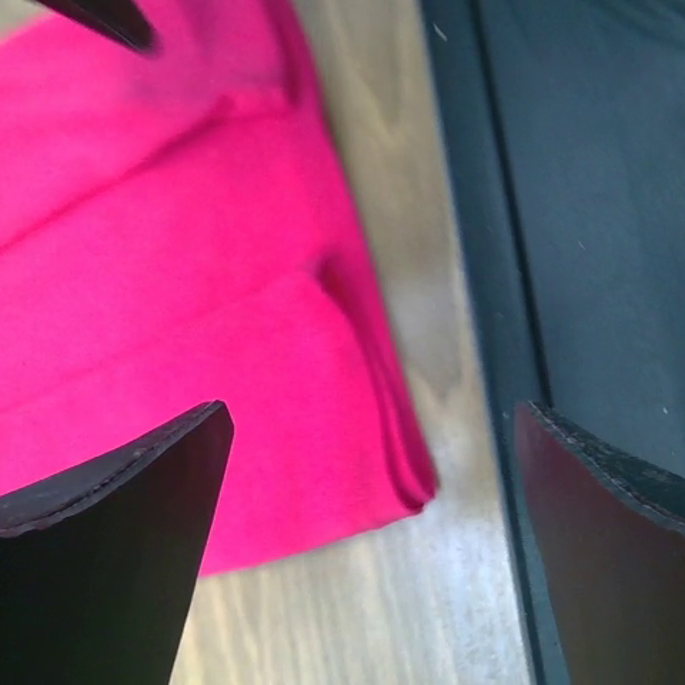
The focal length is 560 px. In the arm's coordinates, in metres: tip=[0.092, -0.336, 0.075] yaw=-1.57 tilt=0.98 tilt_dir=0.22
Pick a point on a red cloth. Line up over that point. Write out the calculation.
Red cloth: at (150, 253)
Going straight down, the gripper lands at: (431, 402)
Error right in the image ≈ -0.123 m
Error up in the image ≈ 0.065 m
Image right, in the arm's axes = (cos(yaw), sin(yaw)) = (cos(-1.57), sin(-1.57)) = (0.001, -1.000)
Image up, in the arm's axes = (-sin(yaw), cos(yaw)) = (1.000, 0.001)
Move = error right * image right + error up * image up = -0.123 * (0.001, -1.000) + 0.065 * (1.000, 0.001) = (0.065, 0.123) m
Target = tip + move = (0.092, -0.336) + (0.065, 0.123) = (0.157, -0.213) m
Distance to move = sqrt(0.065^2 + 0.123^2) = 0.139 m
Lined up before moving (within 0.02 m)? 0.139 >= 0.02, so no
